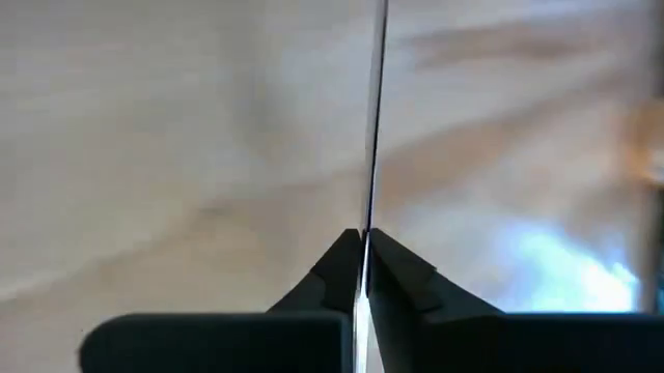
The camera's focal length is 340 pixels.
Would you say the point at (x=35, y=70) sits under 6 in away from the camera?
yes
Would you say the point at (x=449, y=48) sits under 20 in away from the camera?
yes
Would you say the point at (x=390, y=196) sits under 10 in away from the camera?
yes
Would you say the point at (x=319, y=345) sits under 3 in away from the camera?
yes
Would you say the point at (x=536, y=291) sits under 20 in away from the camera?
yes
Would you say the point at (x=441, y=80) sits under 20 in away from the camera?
yes
